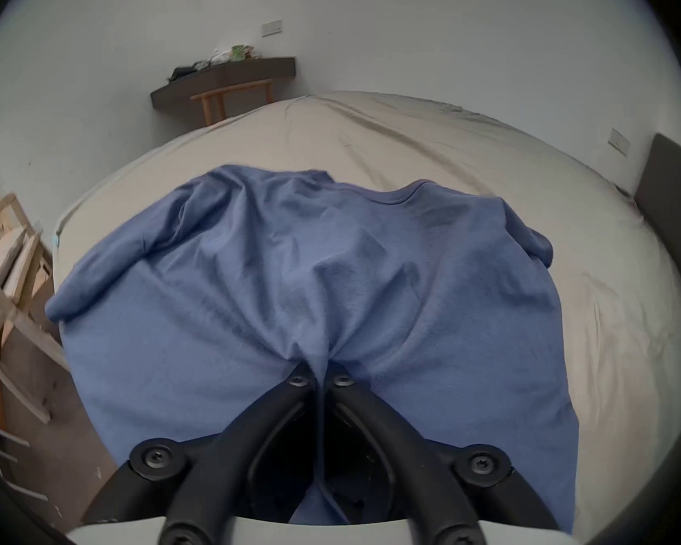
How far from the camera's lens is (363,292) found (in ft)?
0.431

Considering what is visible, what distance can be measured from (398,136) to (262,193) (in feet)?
1.328

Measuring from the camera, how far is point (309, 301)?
125 mm

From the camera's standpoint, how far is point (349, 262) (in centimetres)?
13.9

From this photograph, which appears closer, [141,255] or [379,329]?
[379,329]

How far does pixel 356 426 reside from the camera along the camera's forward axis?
6.5cm

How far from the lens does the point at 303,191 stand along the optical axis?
20.4 cm

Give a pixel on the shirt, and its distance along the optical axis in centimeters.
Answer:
(314, 285), 12.8 centimeters

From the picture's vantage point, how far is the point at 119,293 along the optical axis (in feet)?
0.447

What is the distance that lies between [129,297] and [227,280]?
3.87 inches

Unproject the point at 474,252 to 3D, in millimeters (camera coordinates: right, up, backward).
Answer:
(91, 13, -140)

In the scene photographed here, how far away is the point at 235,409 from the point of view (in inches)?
3.96

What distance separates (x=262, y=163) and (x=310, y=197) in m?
0.206

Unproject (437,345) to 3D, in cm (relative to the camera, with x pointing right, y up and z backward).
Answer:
(5.5, -4.1, -12.0)

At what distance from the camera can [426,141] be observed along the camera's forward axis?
444 mm

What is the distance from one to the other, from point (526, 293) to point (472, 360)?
0.065 m

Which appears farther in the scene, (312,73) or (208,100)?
(312,73)

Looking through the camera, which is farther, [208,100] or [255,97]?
[255,97]
